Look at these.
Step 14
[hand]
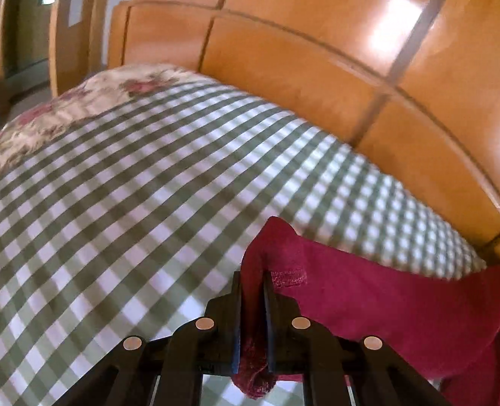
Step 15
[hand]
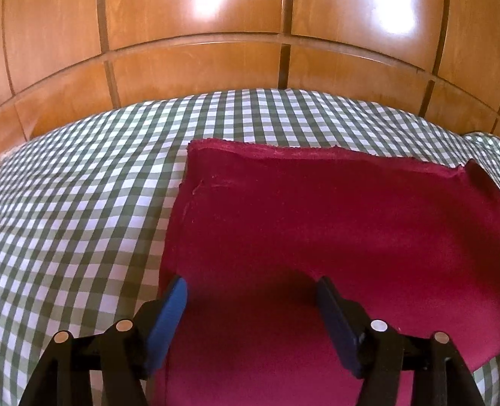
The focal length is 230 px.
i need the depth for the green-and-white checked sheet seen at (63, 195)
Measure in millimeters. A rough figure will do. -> about 246 mm
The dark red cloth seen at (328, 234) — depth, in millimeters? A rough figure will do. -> about 157 mm
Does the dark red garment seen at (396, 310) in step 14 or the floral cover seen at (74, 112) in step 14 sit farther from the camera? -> the floral cover
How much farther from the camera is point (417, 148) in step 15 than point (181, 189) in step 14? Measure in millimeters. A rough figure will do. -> 111 mm
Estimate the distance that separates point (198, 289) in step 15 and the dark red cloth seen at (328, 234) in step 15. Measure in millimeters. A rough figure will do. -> about 95 mm
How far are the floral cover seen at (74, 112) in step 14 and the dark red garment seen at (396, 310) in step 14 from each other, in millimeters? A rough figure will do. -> about 474 mm
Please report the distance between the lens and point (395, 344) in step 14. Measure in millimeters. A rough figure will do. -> about 161 mm
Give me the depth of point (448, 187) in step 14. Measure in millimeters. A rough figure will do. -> about 298 mm
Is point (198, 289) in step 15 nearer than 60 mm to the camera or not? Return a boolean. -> false
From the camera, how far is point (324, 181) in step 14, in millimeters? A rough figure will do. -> about 284 mm
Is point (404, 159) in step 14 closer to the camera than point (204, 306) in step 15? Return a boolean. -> false
